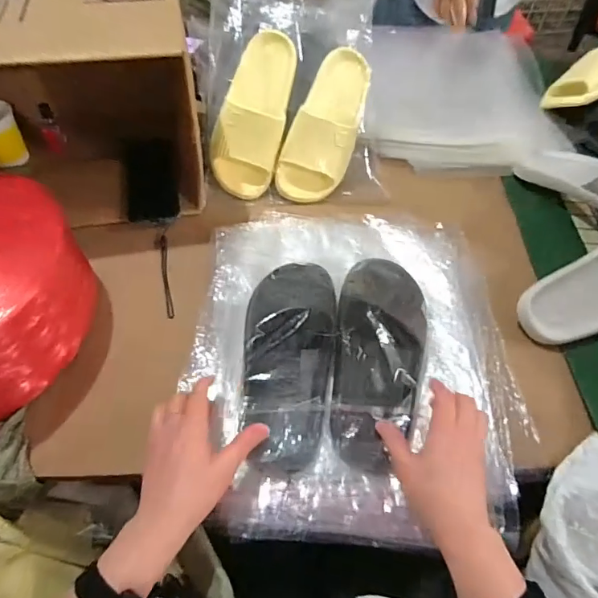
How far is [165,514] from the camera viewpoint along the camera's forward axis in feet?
1.247

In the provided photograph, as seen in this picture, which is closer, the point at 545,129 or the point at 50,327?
the point at 50,327

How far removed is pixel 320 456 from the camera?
0.472 meters

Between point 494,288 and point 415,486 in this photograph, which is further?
point 494,288

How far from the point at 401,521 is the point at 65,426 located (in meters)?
0.374

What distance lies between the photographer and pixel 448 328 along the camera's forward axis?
575mm

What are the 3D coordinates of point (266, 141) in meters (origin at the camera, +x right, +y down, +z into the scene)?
(-0.050, -0.241, 0.691)

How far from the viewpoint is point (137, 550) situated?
1.211 feet

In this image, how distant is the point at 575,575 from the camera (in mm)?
446

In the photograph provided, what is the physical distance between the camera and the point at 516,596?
364mm

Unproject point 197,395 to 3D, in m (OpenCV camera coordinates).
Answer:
(-0.102, 0.098, 0.457)

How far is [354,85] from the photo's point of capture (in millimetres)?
711

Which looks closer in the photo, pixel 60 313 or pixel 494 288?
pixel 60 313

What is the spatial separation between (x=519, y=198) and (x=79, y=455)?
2.427 feet

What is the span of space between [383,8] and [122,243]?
0.908m

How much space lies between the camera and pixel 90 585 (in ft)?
1.207

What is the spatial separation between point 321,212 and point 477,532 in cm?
46.7

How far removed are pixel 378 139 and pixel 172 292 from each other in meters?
0.420

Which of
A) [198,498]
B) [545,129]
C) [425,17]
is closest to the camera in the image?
[198,498]

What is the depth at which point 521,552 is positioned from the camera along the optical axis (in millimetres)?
523

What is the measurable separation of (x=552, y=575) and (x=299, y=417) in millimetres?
314

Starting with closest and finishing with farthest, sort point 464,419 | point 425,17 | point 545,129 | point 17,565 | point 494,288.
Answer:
point 464,419, point 17,565, point 494,288, point 545,129, point 425,17

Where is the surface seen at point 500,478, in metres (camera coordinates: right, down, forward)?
(0.211, 0.188, 0.475)
